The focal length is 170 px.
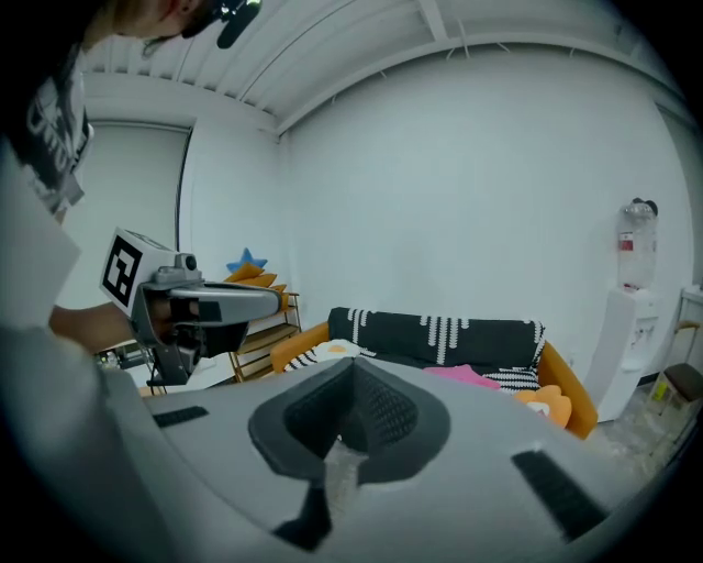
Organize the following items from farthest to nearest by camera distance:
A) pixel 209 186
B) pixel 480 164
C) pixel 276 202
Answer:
1. pixel 276 202
2. pixel 209 186
3. pixel 480 164

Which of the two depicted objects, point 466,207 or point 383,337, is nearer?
point 466,207

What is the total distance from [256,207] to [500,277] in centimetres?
210.7

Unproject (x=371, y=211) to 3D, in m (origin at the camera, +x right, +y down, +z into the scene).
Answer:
(0.137, -0.496, 1.205)

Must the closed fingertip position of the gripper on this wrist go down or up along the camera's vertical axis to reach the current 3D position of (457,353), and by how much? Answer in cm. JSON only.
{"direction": "down", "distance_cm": 42.3}

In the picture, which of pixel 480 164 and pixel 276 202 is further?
pixel 276 202

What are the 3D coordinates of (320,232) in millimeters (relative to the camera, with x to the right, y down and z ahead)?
(-316, -417, 1507)

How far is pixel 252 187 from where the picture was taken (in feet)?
4.644

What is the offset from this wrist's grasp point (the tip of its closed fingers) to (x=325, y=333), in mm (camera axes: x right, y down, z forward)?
(-235, 436, 1262)

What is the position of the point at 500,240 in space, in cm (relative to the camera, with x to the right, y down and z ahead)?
(85.8, -21.5, 77.0)

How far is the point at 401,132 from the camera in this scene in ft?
3.203

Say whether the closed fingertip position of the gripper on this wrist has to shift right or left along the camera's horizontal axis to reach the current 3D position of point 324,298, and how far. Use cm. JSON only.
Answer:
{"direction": "left", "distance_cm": 27.6}

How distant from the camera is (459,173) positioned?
835 mm

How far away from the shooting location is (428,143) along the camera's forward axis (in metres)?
0.895

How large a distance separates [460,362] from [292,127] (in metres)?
2.890

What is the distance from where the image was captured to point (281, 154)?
64.12 inches

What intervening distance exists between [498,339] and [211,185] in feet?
8.080

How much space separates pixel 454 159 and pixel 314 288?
1.573 m

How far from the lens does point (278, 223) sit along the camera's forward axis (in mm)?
1685

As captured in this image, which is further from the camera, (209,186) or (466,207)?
(209,186)

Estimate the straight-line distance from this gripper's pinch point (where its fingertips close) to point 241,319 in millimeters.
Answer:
95

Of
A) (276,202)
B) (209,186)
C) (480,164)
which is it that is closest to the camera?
(480,164)

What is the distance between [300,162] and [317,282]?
133.6 cm

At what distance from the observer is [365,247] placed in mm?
1273

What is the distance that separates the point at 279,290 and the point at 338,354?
30.39 inches

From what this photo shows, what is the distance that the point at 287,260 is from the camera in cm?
178.0

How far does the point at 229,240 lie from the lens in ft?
4.199
